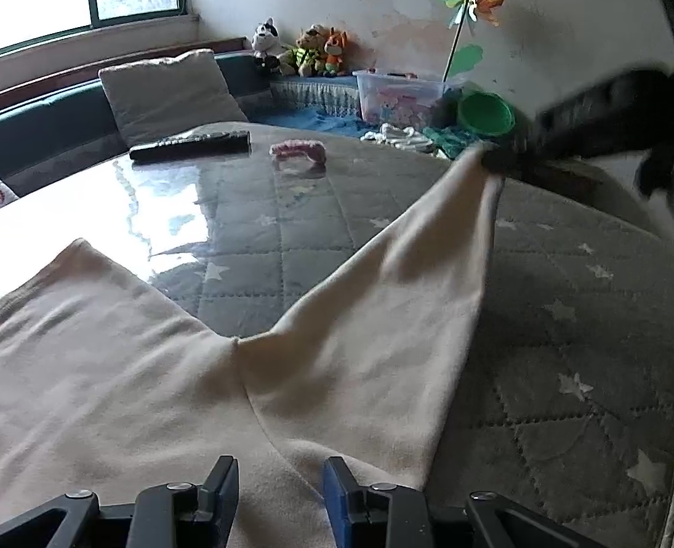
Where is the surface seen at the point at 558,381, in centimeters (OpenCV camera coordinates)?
(12.2, 5.3, 22.3)

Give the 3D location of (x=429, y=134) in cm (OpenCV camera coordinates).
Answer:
(35.0, -52.5, 163.4)

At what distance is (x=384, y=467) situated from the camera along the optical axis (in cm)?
16.3

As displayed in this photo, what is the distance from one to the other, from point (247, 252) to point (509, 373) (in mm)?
202

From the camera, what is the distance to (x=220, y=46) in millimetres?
2481

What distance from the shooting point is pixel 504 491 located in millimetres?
166

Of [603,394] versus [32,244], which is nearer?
[603,394]

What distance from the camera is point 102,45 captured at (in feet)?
7.30

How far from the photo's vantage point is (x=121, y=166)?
1.842 feet

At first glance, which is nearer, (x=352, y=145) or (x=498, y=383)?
(x=498, y=383)

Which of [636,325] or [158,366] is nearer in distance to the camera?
[158,366]

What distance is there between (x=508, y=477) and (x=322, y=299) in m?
0.13

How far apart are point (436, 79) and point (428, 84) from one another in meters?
0.27

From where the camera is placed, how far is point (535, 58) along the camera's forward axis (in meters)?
1.63

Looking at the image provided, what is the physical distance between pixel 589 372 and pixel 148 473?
23.5 centimetres

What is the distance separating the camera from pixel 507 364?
0.770 ft

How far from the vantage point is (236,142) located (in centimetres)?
59.1

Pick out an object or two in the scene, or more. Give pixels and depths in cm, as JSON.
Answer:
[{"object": "round table", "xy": [586, 354], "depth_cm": 24.3}, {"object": "dark remote control", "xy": [189, 146], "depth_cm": 58.4}, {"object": "cream garment", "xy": [81, 391], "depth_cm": 20.5}]
